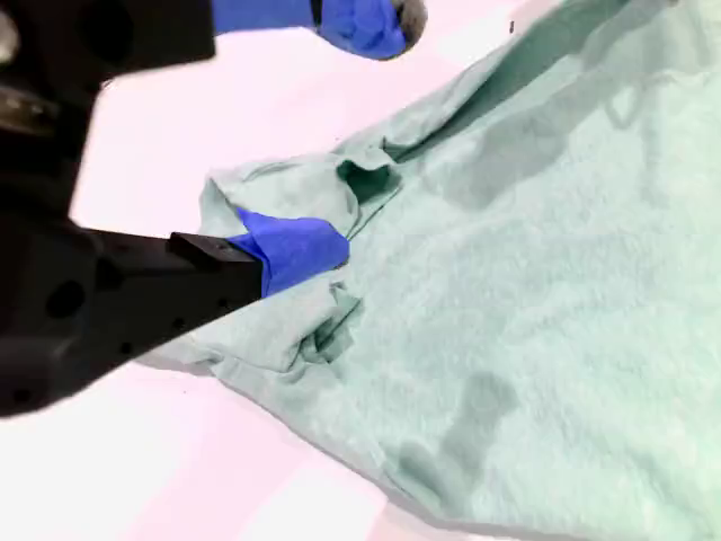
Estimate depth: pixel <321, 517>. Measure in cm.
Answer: Depth: 14.5cm.
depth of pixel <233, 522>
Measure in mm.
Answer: Somewhere near 159mm.
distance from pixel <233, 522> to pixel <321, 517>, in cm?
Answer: roughly 3.5cm
